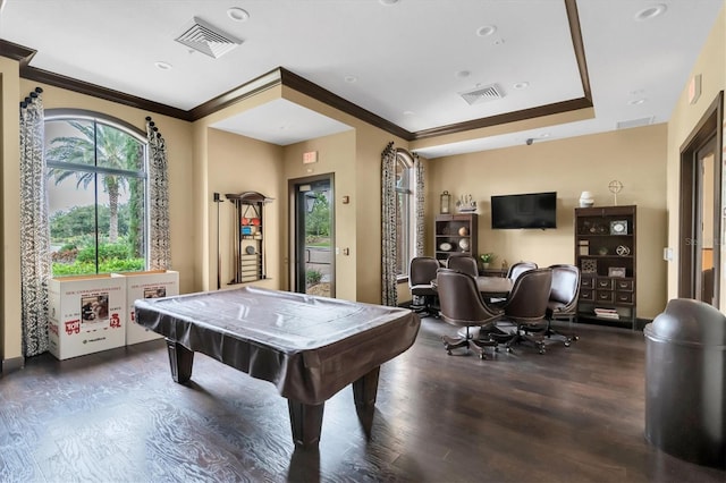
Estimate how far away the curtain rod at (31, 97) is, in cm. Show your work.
Edges: (20, 108), (42, 88)
Real size ~ 32.4 cm
Size in the image = sqrt((42 - 20)**2 + (108 - 88)**2) = 30 px
Focal length ~ 360 px
Depth = focal length * real size / size in the image = 360 * 32.4 / 30 = 388.8 cm
